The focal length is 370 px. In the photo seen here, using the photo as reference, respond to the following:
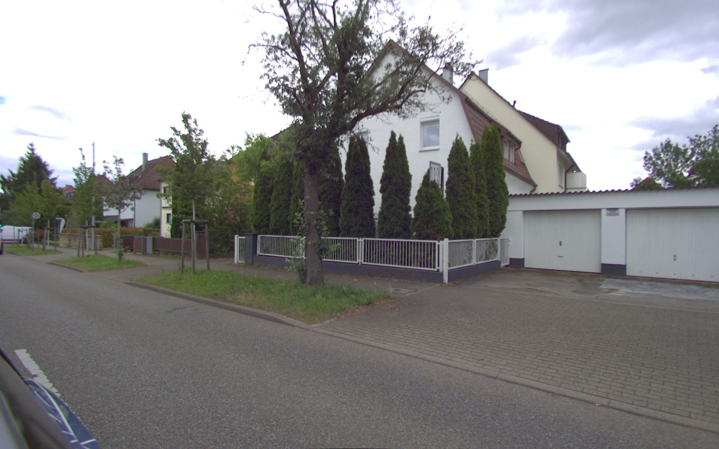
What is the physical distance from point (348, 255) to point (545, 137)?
57.5 ft

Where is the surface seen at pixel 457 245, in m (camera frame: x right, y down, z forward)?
(2.85, 0.59, 10.25)

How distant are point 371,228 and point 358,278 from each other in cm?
176

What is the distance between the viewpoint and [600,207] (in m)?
12.2

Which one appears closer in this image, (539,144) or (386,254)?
(386,254)

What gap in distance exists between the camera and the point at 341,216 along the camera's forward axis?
12.0m

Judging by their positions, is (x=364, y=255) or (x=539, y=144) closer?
(x=364, y=255)

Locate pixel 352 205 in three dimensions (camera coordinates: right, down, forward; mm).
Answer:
(-52, -528, 11406)

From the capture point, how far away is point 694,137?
37653 mm

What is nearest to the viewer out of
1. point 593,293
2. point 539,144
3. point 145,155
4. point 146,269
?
point 593,293

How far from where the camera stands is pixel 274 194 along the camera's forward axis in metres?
13.9

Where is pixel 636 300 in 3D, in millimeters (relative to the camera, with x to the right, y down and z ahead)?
(5732, 1522, 7567)

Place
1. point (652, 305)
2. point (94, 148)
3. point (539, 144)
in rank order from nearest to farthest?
point (652, 305), point (539, 144), point (94, 148)

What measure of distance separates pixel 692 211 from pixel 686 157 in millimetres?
37532

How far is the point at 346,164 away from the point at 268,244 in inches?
192

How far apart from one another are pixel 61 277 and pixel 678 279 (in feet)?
66.7

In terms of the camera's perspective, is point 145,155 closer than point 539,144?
No

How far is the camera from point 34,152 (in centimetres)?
6216

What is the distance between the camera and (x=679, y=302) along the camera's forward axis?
25.2 ft

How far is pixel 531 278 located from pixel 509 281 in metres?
1.34

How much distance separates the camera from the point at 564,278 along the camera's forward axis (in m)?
11.1

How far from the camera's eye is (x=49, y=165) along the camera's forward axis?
61.5 meters

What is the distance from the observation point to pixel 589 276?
455 inches
